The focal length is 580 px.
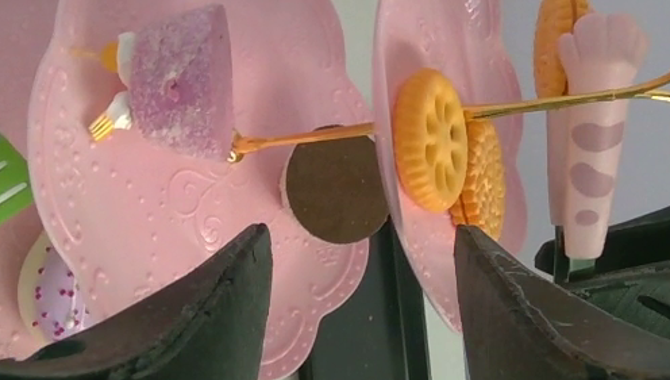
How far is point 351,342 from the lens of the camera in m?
0.56

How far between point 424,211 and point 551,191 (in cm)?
7.3

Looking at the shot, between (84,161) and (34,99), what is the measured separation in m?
0.03

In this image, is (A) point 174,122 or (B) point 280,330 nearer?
(A) point 174,122

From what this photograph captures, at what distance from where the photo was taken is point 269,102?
275 mm

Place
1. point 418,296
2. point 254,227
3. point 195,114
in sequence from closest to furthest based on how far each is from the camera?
point 254,227 < point 195,114 < point 418,296

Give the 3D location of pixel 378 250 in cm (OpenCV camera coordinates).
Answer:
(4.8, 6.4, 62.0)

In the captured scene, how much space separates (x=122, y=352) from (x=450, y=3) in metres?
0.16

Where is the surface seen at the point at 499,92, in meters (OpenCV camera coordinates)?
(0.065, -0.038, 0.223)

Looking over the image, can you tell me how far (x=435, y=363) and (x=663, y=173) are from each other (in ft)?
1.31

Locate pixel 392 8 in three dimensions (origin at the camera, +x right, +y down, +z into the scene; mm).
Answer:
(16, -49, 155)

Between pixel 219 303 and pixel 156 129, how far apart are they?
0.11 metres

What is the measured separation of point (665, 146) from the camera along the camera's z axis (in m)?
0.76

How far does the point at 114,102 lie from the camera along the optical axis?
0.19 m

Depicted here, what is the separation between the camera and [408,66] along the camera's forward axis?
0.554 feet

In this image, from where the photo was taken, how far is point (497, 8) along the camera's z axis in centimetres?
22.2

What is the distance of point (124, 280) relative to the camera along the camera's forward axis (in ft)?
0.67

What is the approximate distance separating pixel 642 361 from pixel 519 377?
2.5cm

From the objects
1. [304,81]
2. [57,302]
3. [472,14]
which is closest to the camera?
[472,14]

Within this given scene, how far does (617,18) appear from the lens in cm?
18.8

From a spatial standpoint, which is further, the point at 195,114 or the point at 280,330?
the point at 280,330

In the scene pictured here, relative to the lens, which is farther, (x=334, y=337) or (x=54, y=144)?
(x=334, y=337)

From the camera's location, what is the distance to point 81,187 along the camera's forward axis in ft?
0.63
